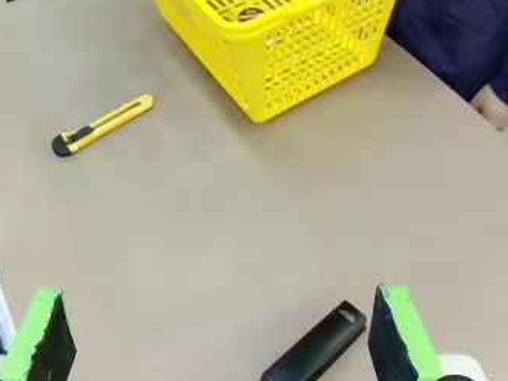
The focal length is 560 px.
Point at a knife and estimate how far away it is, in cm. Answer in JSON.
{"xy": [102, 125], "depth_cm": 70.6}
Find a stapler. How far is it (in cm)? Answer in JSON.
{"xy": [313, 355], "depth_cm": 45.5}
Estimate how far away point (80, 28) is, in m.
0.859
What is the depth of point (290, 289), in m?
0.543
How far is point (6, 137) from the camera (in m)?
0.732
